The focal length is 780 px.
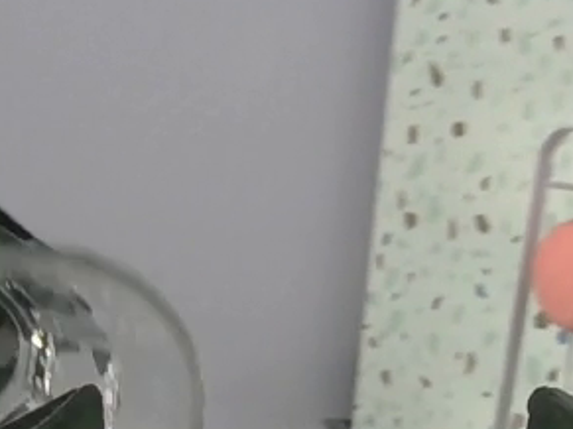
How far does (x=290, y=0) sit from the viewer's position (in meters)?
0.791

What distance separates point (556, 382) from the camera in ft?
1.802

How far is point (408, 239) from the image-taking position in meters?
0.750

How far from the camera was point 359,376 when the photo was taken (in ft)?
2.708

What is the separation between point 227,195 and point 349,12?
0.734ft

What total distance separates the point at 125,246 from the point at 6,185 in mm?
120

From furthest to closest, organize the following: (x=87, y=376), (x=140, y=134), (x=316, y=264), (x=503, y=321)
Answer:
1. (x=316, y=264)
2. (x=140, y=134)
3. (x=503, y=321)
4. (x=87, y=376)

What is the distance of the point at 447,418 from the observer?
67.0cm

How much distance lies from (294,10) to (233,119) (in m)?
0.123

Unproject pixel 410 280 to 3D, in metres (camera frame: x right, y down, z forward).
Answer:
(0.120, 0.064, 0.742)

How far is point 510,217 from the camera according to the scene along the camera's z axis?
61.0 centimetres

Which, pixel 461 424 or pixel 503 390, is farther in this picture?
pixel 461 424

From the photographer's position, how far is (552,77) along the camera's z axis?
578 millimetres

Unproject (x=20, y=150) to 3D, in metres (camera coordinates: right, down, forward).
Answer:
(-0.238, -0.056, 0.717)

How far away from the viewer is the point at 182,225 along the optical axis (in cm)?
78.2

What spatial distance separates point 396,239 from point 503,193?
0.553 ft

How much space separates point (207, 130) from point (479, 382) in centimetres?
35.6

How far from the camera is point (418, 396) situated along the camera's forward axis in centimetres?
71.7

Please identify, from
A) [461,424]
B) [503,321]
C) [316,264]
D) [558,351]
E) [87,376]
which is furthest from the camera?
[316,264]

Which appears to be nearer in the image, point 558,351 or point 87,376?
point 87,376

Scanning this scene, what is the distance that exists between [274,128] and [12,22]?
25.9 cm

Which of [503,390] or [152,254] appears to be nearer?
[503,390]

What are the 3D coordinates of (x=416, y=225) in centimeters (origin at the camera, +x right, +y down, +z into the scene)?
(12.4, 1.1, 74.0)
